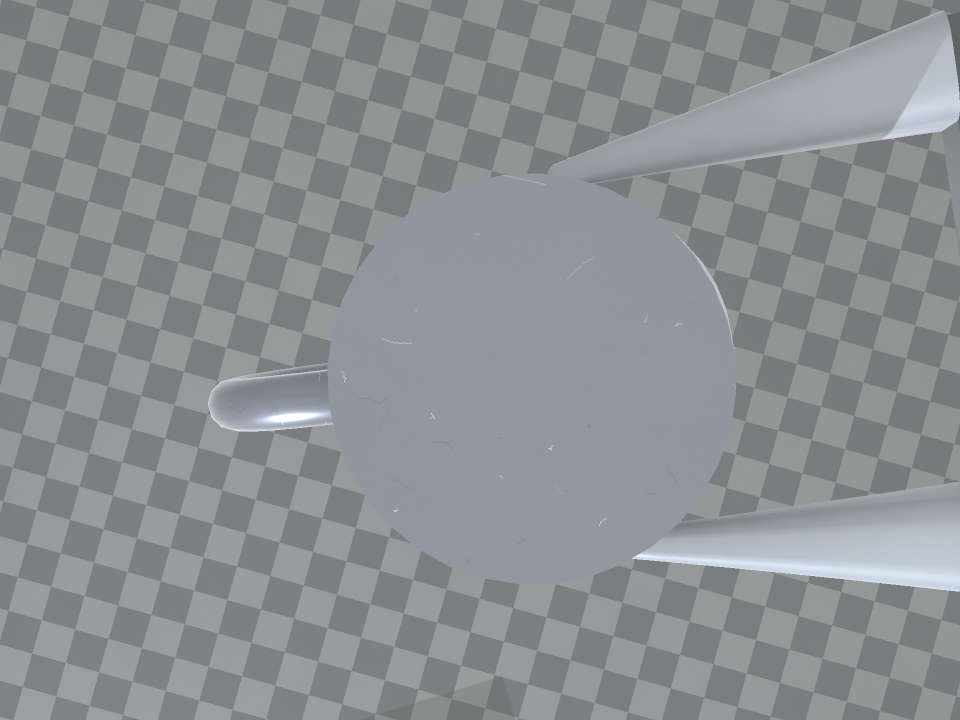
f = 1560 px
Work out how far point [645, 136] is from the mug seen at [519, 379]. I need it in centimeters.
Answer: 6.5
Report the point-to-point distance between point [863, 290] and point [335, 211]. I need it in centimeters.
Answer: 17.4
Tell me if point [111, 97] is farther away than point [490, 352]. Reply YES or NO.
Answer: YES
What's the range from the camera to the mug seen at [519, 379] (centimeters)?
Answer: 25.3
